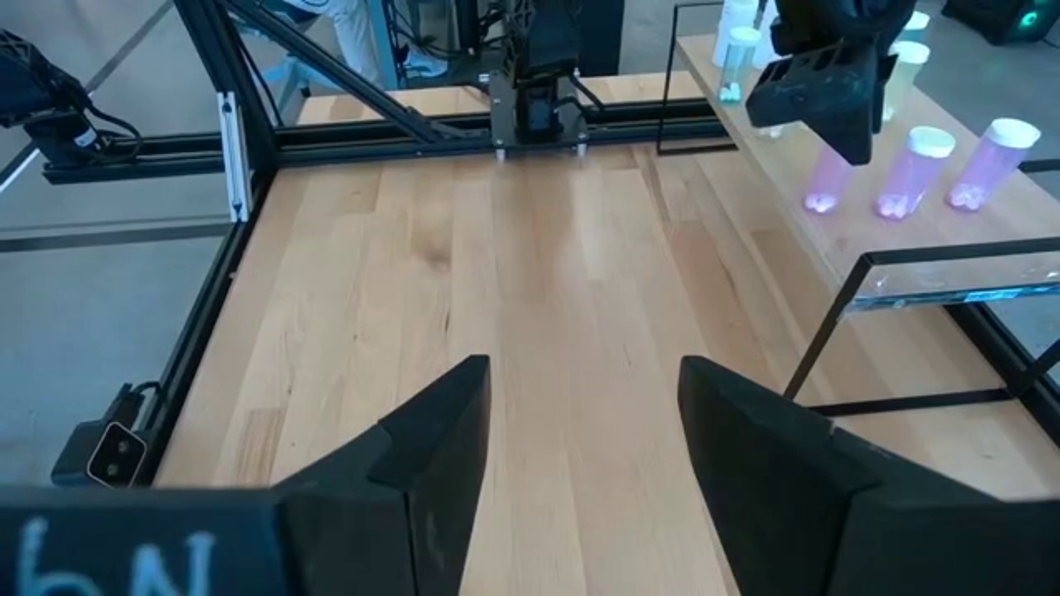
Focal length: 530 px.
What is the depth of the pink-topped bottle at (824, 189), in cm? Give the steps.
Actual size ≈ 4.5 cm
Edges: (815, 213), (838, 154)
Size in the image = sqrt((838 - 815)^2 + (213 - 154)^2) = 63 px
Depth = focal length * actual size / size in the image = 530 * 4.5 / 63 = 37.9 cm
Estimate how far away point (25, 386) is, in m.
1.521
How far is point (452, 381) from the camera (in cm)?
9.2
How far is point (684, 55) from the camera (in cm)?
58.5
